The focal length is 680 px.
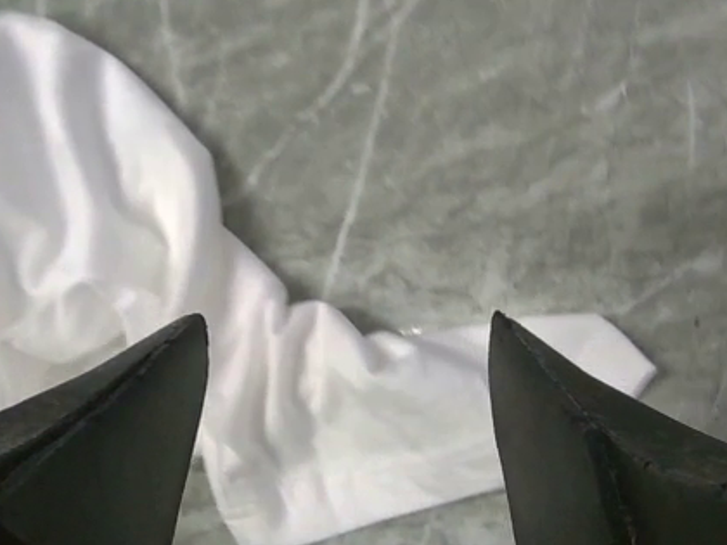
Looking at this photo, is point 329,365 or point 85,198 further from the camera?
point 85,198

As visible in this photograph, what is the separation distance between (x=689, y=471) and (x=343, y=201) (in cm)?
22.7

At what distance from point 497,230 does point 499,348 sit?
118 mm

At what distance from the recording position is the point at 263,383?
28.7cm

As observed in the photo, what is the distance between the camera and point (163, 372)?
0.12 meters

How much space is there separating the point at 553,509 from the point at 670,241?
147 mm

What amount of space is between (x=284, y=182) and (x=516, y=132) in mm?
107

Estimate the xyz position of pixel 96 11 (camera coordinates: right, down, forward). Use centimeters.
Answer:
(-16.1, -15.7, 40.2)

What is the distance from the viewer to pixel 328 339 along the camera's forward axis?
26.9cm

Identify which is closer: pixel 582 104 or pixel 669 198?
pixel 669 198

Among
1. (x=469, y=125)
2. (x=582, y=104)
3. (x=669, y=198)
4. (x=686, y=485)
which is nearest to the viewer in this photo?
(x=686, y=485)

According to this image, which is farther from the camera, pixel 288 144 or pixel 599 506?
pixel 288 144

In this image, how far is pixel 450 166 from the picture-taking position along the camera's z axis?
263 millimetres

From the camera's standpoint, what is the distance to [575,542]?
8.7 centimetres

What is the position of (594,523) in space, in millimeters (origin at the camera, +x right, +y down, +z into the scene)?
(27, 29, 79)

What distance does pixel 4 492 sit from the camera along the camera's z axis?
0.227 ft

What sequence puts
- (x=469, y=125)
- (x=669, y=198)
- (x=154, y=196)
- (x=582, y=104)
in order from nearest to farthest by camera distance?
(x=669, y=198) → (x=582, y=104) → (x=469, y=125) → (x=154, y=196)

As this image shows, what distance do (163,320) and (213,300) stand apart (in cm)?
2.2

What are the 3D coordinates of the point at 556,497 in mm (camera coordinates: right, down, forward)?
(27, 31, 95)

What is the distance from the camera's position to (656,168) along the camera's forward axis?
0.22 meters

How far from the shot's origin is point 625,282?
0.22 meters

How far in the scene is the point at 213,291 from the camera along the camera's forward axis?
11.60 inches

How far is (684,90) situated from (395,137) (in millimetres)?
109
